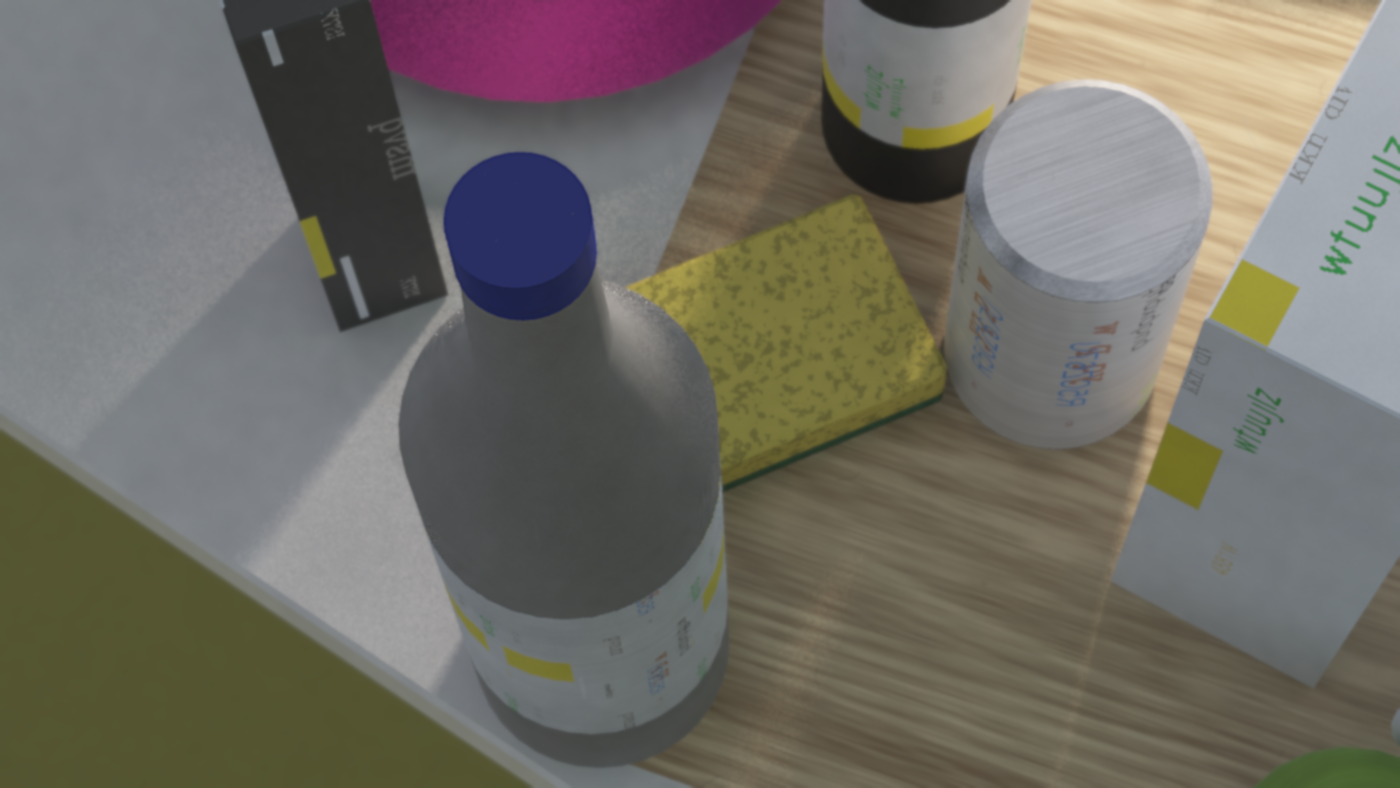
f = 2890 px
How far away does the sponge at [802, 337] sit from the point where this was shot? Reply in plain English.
0.866 m from the camera.
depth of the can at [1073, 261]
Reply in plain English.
The depth is 0.767 m.
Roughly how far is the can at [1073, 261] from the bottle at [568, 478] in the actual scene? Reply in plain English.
It's about 0.183 m.
